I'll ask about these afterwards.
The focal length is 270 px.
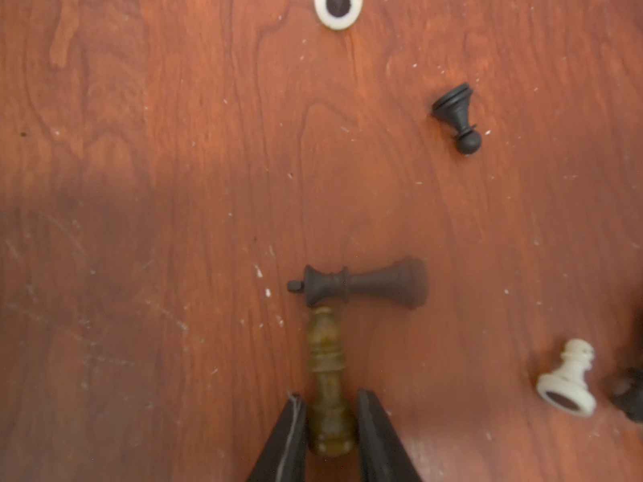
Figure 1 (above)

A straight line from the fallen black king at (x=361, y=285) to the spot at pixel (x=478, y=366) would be 5.4 cm long.
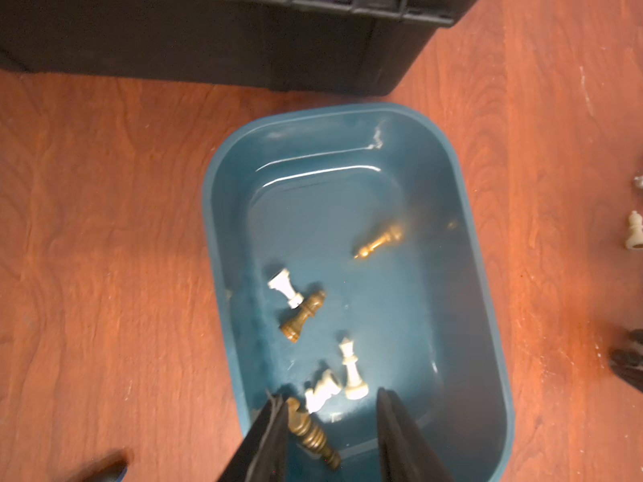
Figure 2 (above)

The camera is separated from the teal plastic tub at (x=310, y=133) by 19.0 cm.
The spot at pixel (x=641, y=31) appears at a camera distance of 29.6 cm.
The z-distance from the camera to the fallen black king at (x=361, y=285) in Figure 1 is 10.3 cm.
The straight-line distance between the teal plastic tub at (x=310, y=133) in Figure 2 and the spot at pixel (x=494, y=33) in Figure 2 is 24.2 cm.
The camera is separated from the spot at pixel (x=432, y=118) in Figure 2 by 25.3 cm.
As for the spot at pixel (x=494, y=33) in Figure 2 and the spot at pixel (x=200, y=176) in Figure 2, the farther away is the spot at pixel (x=494, y=33) in Figure 2.
